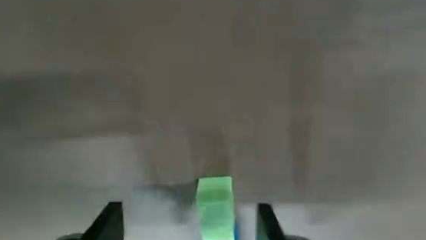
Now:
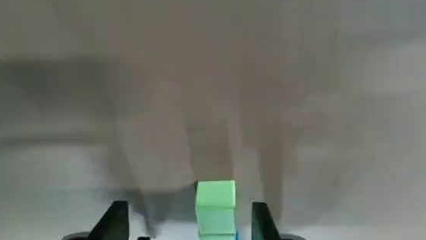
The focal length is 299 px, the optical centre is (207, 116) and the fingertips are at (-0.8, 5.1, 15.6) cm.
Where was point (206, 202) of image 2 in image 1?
[206, 196]
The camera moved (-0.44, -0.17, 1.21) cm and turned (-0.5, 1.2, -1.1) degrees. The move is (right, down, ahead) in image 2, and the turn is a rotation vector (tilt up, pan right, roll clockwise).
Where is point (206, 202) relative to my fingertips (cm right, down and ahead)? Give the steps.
In image 1: (206, 196)
Lens distortion: small
Without the rotation = (206, 196) rotated by (0.5, -1.2, 1.1) degrees = (198, 193)
Parallax in y = 193 − 202 = -9 px, too small to triangulate
Depth by eye ≈ 14.4 cm
Right of the camera = (x − centre x) × depth / focal length = (206 − 207) × 14.4 / 299 = 0.0 cm
Down from the camera = (y − centre y) × depth / focal length = (202 − 116) × 14.4 / 299 = 4.1 cm
Offset = (right, down, depth) − fingertips = (0.0, 4.1, 14.4) − (-0.8, 5.1, 15.6) = (0.8, -1.0, -1.2) cm
Between the fingers? maybe
